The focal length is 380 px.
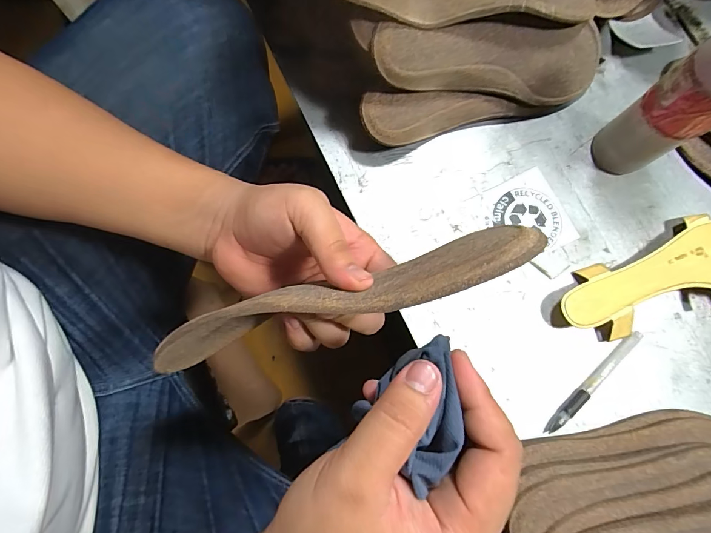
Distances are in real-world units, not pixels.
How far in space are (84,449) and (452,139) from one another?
436 millimetres

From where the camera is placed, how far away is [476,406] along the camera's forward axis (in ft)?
0.605

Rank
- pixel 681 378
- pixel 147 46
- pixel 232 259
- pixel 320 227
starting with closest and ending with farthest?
pixel 320 227 < pixel 232 259 < pixel 147 46 < pixel 681 378

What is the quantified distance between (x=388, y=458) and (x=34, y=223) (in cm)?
35.8

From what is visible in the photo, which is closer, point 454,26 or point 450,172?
point 454,26

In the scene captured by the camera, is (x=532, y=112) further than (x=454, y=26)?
Yes

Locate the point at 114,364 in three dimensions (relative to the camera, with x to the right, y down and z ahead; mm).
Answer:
(-231, 94, 363)

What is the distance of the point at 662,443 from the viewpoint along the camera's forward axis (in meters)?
0.333

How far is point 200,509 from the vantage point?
321 mm

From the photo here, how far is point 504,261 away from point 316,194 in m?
0.120

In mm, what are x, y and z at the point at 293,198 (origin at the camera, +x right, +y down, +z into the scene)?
(-39, -43, 237)

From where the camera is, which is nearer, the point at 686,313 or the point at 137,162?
the point at 137,162

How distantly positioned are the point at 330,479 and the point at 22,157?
0.282 metres

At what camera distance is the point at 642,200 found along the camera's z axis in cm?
40.2

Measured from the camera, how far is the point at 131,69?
0.324 meters

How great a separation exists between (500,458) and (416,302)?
8.3cm

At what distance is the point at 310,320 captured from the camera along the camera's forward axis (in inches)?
10.02

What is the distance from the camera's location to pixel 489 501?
0.169 meters

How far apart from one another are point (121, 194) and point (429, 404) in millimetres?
250

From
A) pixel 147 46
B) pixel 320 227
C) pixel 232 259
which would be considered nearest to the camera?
pixel 320 227

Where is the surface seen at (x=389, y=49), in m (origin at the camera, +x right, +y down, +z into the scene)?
(0.029, -0.182, 0.317)

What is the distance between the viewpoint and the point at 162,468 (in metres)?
0.339

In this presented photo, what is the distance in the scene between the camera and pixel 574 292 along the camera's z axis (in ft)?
1.183
